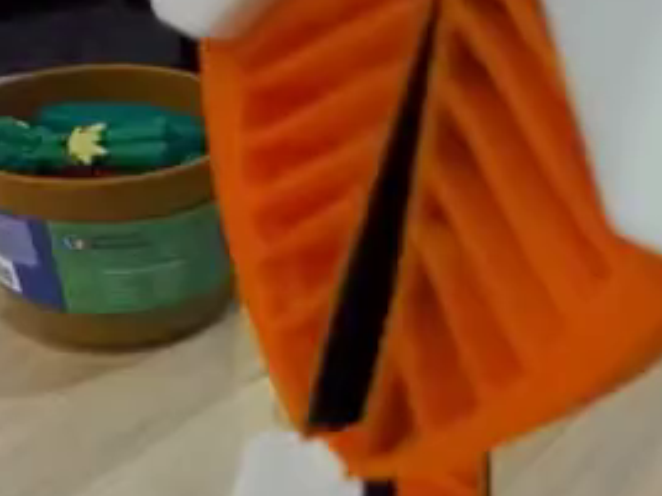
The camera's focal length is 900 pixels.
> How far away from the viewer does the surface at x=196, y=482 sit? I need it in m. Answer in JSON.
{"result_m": 0.388}
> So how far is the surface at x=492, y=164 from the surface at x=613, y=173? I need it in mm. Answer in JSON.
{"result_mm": 23}
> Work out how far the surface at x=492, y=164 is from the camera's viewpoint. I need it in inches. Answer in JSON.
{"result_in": 4.5}
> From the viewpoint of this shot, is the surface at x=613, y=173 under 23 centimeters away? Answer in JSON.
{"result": true}
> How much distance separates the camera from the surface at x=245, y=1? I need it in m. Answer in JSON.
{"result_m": 0.137}
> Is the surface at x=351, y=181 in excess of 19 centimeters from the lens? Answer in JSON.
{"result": false}
